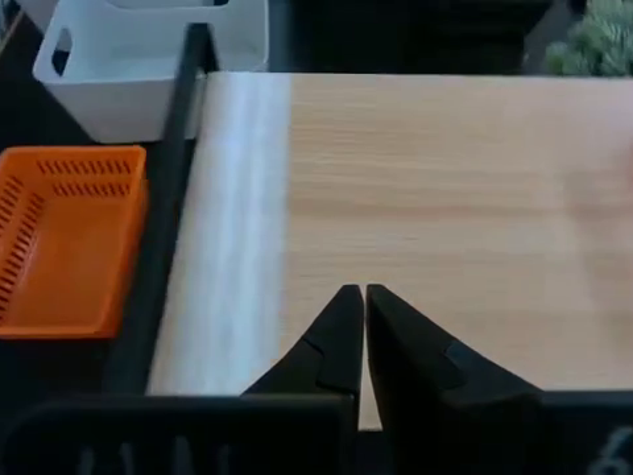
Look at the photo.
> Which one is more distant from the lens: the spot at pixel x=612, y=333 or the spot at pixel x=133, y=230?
spot at pixel x=133, y=230
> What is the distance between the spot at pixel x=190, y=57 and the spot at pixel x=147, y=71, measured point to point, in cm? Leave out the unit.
29.1
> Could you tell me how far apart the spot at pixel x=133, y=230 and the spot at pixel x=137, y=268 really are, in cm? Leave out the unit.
18.7
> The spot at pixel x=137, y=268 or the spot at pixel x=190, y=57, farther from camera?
spot at pixel x=190, y=57
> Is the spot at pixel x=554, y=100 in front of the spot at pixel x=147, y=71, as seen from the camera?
yes
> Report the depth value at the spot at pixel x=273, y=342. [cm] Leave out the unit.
17.5
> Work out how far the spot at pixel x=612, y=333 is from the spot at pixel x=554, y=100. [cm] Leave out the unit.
13.9
